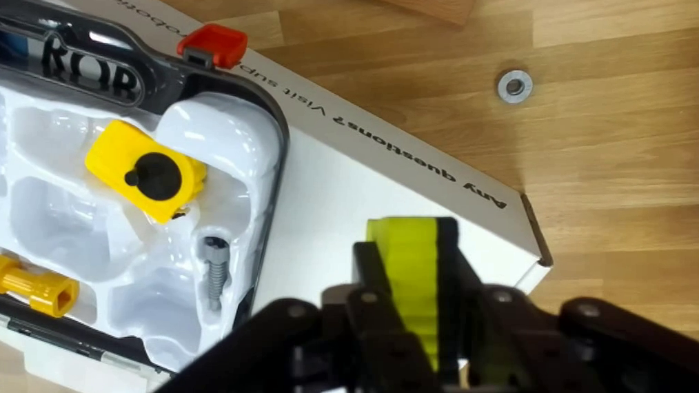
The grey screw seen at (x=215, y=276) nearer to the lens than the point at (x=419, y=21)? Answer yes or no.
Yes
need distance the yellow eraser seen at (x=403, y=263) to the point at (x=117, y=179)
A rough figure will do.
Roughly 21 cm in a straight line.
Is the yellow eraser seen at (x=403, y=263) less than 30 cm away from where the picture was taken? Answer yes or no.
Yes
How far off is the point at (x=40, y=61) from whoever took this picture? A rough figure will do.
I'd estimate 28 cm.
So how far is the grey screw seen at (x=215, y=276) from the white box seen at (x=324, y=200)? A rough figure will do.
I get 8 cm.
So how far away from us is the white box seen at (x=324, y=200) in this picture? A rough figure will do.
Estimated at 33 cm.
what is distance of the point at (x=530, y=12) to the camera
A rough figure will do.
The camera is 36 cm from the point at (x=530, y=12).
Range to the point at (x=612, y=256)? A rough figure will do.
It's about 43 cm away.
